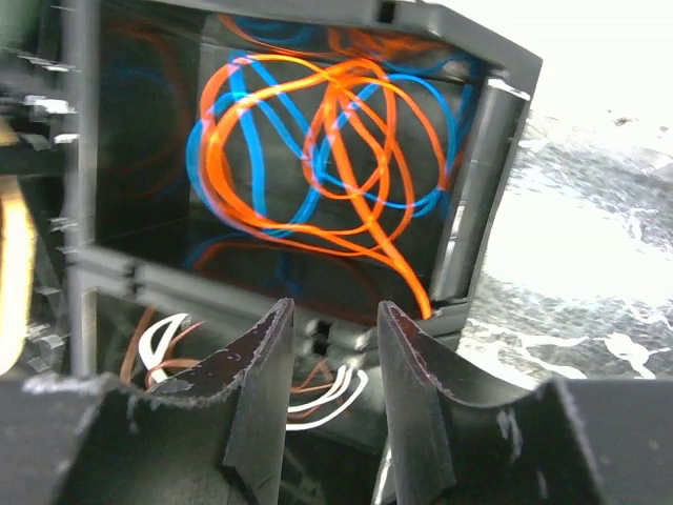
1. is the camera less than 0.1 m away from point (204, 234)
no
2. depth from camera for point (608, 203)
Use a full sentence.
From the viewpoint of this photo, point (608, 203) is 0.193 m away.
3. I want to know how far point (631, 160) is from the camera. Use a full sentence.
Point (631, 160) lies at roughly 0.187 m from the camera.
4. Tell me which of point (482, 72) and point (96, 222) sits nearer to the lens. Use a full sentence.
Checking point (482, 72) against point (96, 222), the one with less depth is point (482, 72).
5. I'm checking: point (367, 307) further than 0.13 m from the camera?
yes
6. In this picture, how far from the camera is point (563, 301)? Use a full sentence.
The camera sees point (563, 301) at a depth of 0.209 m.
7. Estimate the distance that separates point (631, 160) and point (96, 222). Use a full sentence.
Point (96, 222) lies at a distance from point (631, 160) of about 0.247 m.
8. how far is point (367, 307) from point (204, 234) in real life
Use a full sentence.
Point (367, 307) lies at a distance from point (204, 234) of about 0.111 m.
